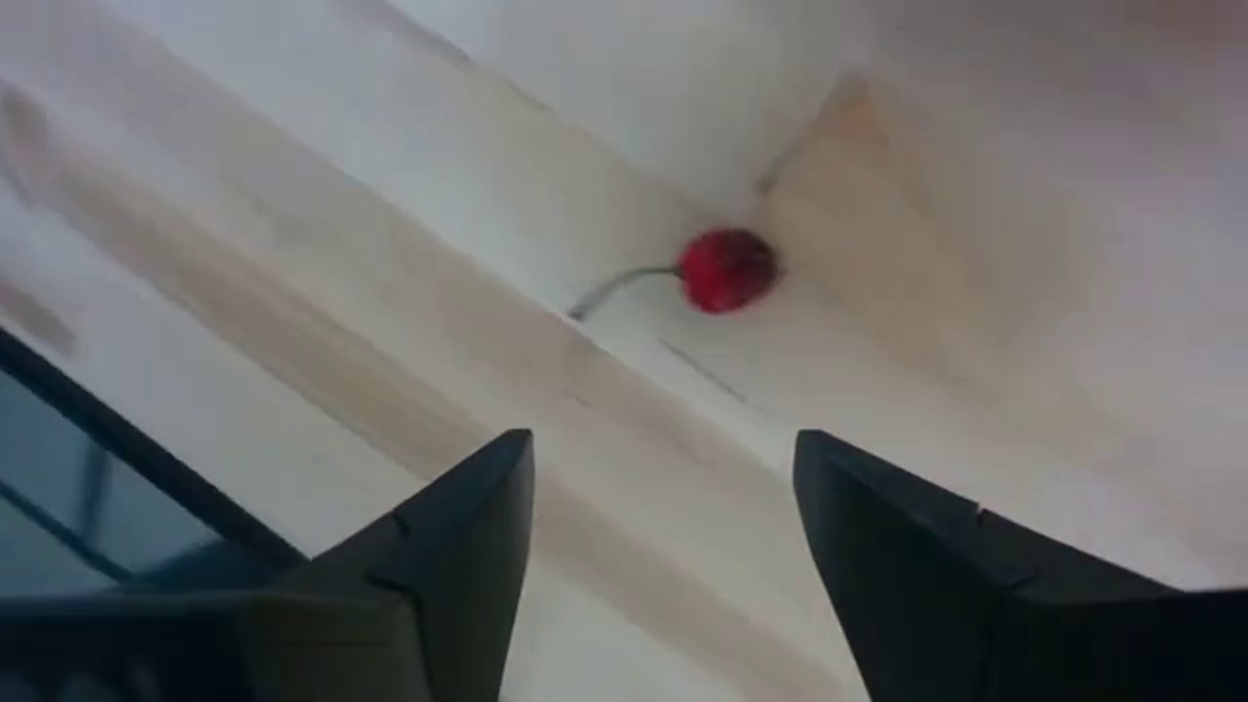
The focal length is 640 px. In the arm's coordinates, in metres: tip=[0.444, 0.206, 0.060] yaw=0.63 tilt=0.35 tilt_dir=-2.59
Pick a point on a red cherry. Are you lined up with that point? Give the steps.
Red cherry: pixel (728, 272)
Where the gripper would land: (744, 352)
Error right in the picture ≈ -0.003 m
Error up in the picture ≈ 0.023 m
Picture right, in the arm's axes = (cos(yaw), sin(yaw)) = (cos(0.63), sin(0.63)) = (0.808, 0.589)
Picture up, in the arm's axes = (-sin(yaw), cos(yaw)) = (-0.589, 0.808)
Move = error right × picture right + error up × picture up = -0.003 × (0.808, 0.589) + 0.023 × (-0.589, 0.808) = (-0.016, 0.017) m
Target = tip + move = (0.444, 0.206) + (-0.016, 0.017) = (0.428, 0.223) m
Length of the move = √((-0.016)² + 0.017²) = 0.023 m
Lined up (within 0.02 m)? 0.023 ≥ 0.02, so no
